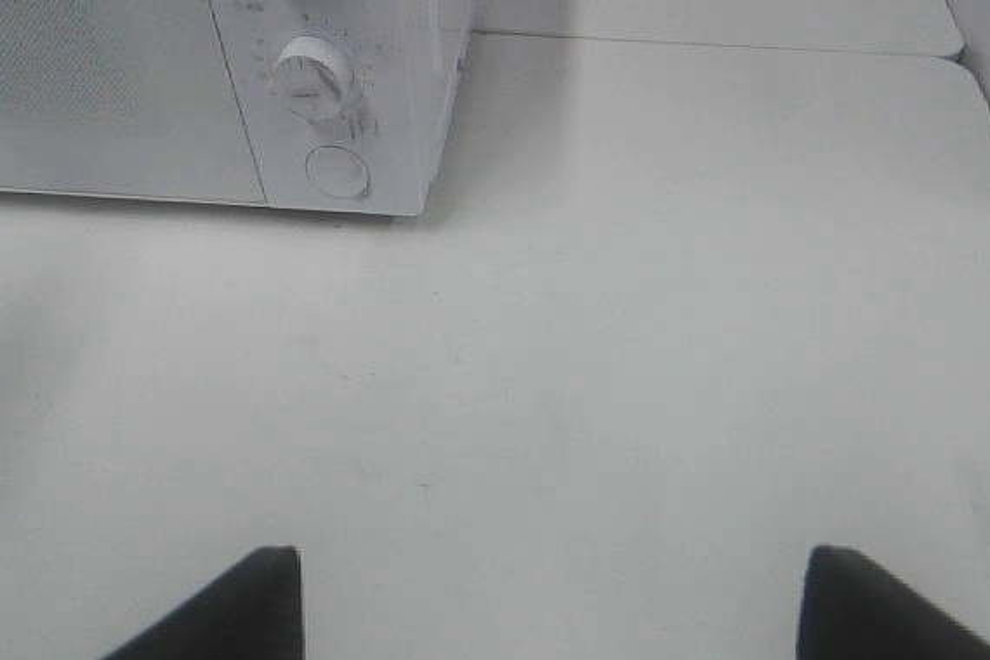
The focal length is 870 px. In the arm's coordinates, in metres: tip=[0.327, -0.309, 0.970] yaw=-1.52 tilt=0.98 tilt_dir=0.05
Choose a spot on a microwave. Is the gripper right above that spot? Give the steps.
Microwave: at (245, 103)
Spot straight below the gripper: below the picture
Gap right in the picture ≈ -0.156 m
Gap up in the picture ≈ 0.346 m
Picture right, in the arm's axes = (cos(yaw), sin(yaw)) = (cos(-1.52), sin(-1.52)) = (0.051, -0.999)
Picture up, in the arm's axes = (-sin(yaw), cos(yaw)) = (0.999, 0.051)
Move = gap right × picture right + gap up × picture up = -0.156 × (0.051, -0.999) + 0.346 × (0.999, 0.051) = (0.338, 0.173) m
New position = tip + move = (0.327, -0.309) + (0.338, 0.173) = (0.665, -0.136) m
Length of the move = √(0.338² + 0.173²) = 0.380 m
Lined up (within 0.02 m)? 0.380 ≥ 0.02, so no
